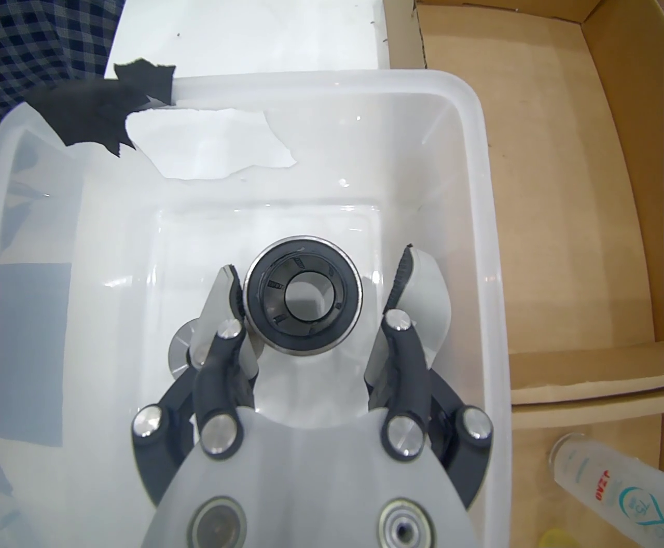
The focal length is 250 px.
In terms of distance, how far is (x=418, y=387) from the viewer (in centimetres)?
6.9

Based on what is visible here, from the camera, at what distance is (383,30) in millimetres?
208

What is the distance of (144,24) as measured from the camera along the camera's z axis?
0.708 ft

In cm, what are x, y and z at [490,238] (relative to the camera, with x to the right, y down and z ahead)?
(5.7, -1.0, 8.2)

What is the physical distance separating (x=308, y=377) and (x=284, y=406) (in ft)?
0.084

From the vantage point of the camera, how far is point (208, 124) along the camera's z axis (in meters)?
0.106

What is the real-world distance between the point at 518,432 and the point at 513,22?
0.348 metres

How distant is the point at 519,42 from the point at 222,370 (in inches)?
13.30

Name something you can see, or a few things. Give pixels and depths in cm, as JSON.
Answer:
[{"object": "translucent white plastic bin", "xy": [482, 219], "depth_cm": 8.3}, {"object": "round black-and-silver bearing", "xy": [275, 312], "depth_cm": 10.6}, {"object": "small silver disc", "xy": [179, 353], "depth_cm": 12.4}]

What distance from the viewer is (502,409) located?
0.073 meters

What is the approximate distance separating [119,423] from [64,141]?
0.598ft

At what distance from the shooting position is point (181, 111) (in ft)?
0.320

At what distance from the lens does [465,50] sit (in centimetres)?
19.8

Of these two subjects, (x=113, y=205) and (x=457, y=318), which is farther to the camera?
(x=113, y=205)

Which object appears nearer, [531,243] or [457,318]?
[457,318]

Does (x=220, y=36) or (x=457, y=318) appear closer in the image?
(x=457, y=318)

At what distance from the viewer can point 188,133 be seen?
0.364ft

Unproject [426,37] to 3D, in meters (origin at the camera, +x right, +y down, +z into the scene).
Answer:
(0.090, -0.201, 0.201)
